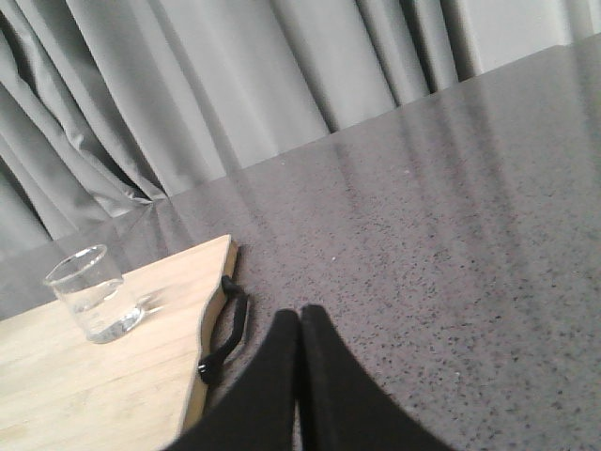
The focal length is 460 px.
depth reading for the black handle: 318 mm
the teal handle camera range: no teal handle in this image
